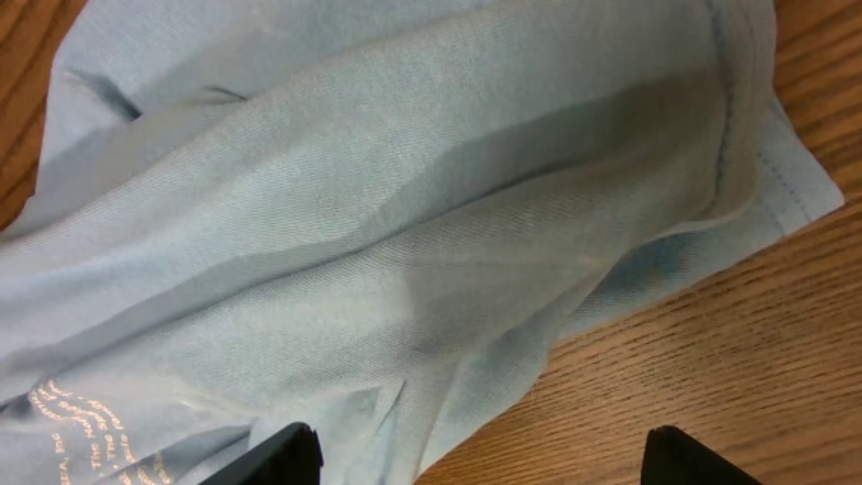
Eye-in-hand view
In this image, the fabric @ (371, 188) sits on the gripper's left.
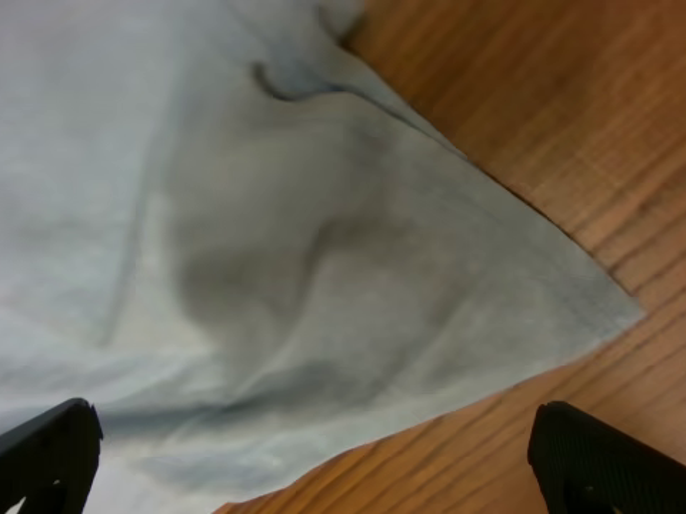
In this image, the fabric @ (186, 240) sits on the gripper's left.
